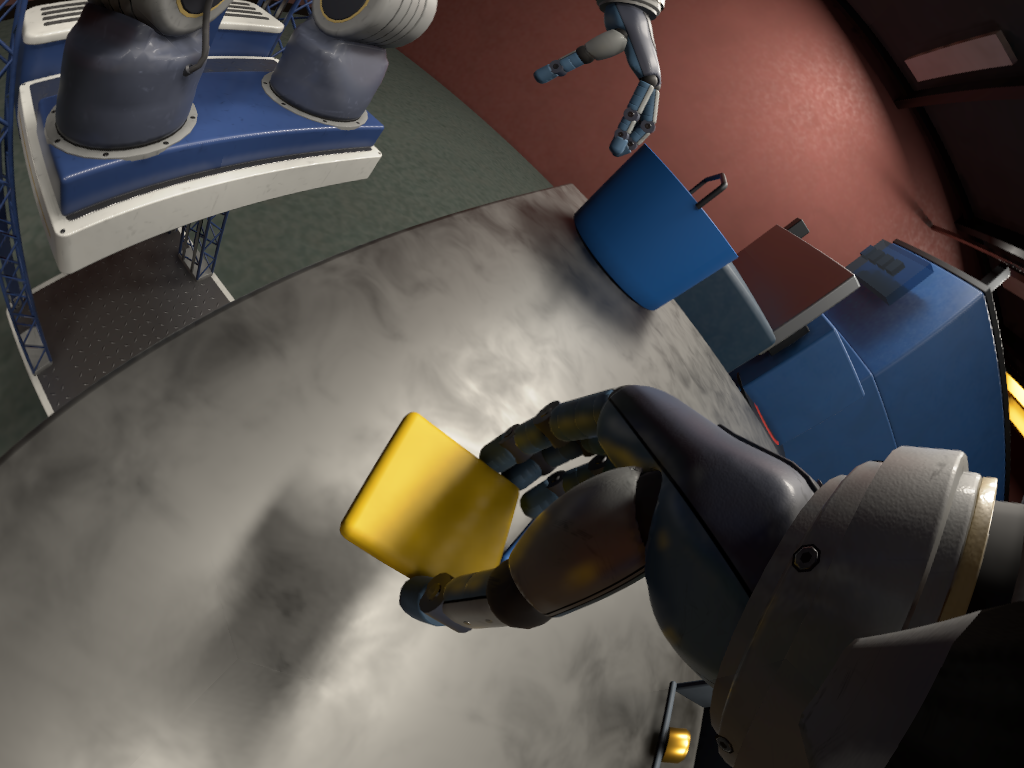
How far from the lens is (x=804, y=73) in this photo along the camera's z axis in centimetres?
254.2

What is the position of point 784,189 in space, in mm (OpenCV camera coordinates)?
(2916, -2081, 3314)

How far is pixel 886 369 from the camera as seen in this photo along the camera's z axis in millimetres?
1904

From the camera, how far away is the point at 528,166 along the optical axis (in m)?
4.077

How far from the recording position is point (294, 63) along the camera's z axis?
1.027ft

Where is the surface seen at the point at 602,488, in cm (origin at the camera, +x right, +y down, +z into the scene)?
(1.8, 2.1, 7.9)

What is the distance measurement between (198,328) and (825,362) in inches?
93.83

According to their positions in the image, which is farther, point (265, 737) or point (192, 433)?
point (192, 433)

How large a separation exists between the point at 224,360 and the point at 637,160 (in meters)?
0.754

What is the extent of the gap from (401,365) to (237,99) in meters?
0.368

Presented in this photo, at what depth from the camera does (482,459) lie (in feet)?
0.555

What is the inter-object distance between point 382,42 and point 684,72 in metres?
4.388

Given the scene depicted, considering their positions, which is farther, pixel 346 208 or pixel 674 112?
pixel 674 112

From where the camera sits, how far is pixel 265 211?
133.8cm

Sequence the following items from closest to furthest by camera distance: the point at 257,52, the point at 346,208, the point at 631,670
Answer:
the point at 631,670
the point at 257,52
the point at 346,208

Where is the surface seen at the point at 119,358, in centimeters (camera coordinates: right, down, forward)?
(-89.0, -5.8, 61.4)

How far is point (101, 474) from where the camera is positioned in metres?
0.123

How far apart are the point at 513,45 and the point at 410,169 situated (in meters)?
2.819

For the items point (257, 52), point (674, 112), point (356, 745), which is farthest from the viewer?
point (674, 112)

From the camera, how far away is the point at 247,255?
1.194m

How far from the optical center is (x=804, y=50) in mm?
2393

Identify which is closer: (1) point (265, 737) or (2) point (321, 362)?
(1) point (265, 737)

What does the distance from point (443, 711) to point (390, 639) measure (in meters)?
0.056
